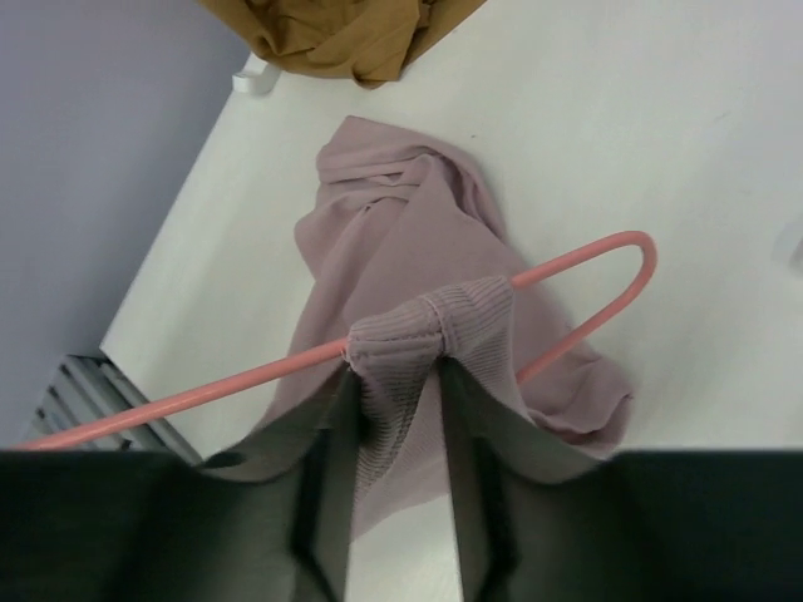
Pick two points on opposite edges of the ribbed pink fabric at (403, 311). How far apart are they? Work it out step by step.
Physical size ≈ 19.1 cm
Edge pixels: (291, 352), (526, 267)
Apparent size = √((526 − 291)² + (352 − 267)²) = 250 px
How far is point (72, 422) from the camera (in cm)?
53.8
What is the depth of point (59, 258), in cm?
52.3
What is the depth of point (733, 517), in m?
0.032
